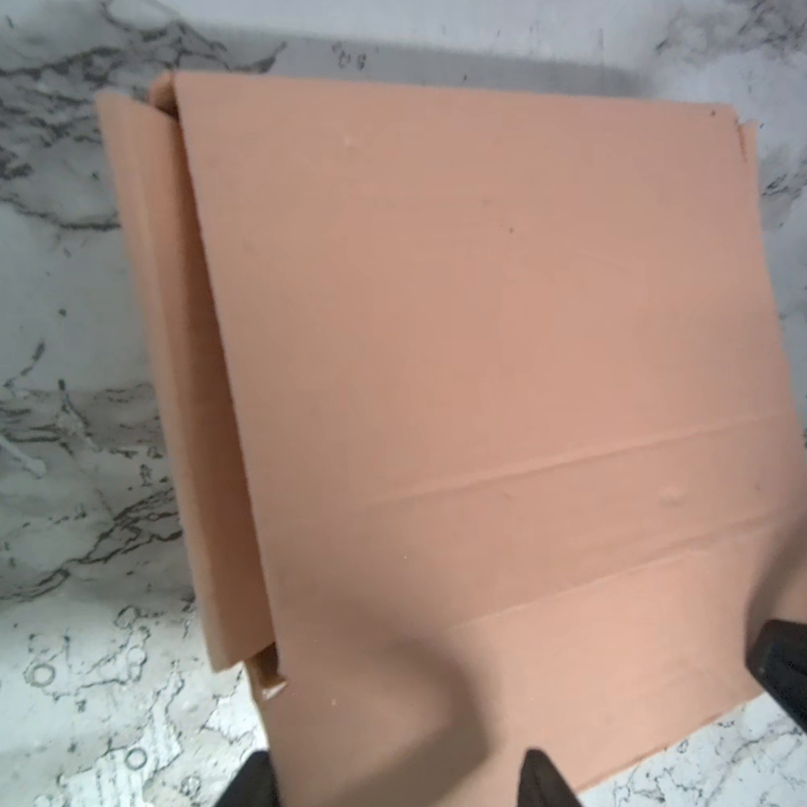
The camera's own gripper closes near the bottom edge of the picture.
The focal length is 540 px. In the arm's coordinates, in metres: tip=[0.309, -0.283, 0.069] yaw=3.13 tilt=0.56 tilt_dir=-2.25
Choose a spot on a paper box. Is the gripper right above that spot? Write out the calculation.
Paper box: pixel (505, 519)
Going straight down, the gripper lands at: (387, 779)
Gap right in the image ≈ 0.027 m
Gap up in the image ≈ 0.041 m
Image right, in the arm's axes = (cos(yaw), sin(yaw)) = (cos(3.13), sin(3.13)) = (-1.000, 0.012)
Image up, in the arm's axes = (-sin(yaw), cos(yaw)) = (-0.012, -1.000)
Move = gap right × image right + gap up × image up = 0.027 × (-1.000, 0.012) + 0.041 × (-0.012, -1.000) = (-0.027, -0.041) m
Target = tip + move = (0.309, -0.283) + (-0.027, -0.041) = (0.282, -0.324) m
Length of the move = √((-0.027)² + (-0.041)²) = 0.049 m
Lined up (within 0.02 m)? 0.049 ≥ 0.02, so no
